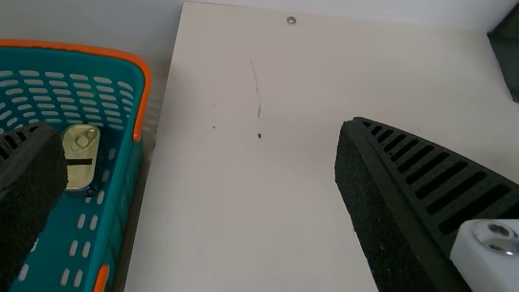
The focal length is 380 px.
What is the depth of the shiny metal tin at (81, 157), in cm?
57.0
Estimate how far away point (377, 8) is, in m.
0.572
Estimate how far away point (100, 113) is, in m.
0.563
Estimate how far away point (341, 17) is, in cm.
59.3
